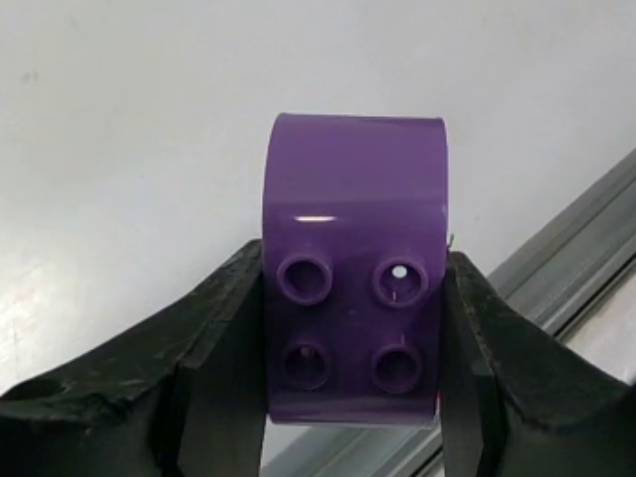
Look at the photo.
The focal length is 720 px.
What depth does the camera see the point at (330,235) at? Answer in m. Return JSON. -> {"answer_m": 0.124}
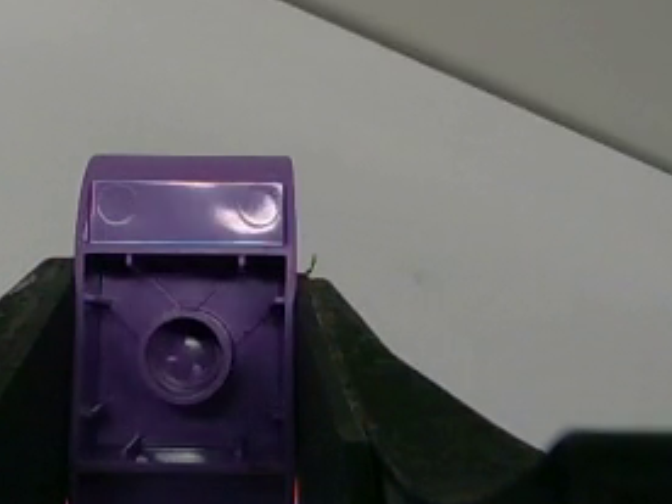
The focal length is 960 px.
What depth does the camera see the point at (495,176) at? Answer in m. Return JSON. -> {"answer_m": 0.662}
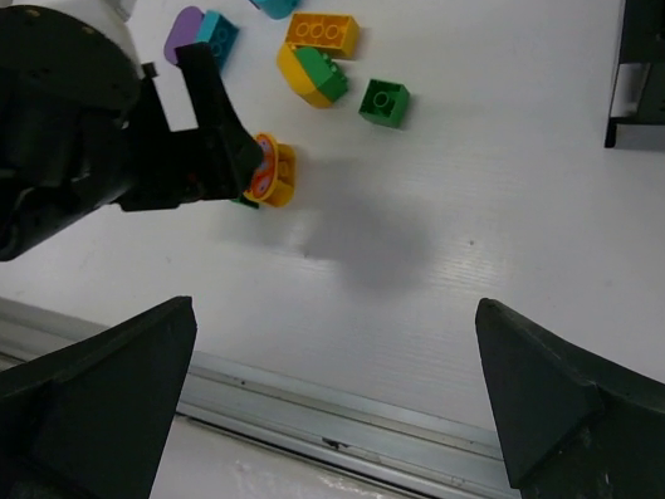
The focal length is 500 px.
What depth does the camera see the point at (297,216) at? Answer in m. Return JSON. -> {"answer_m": 0.454}
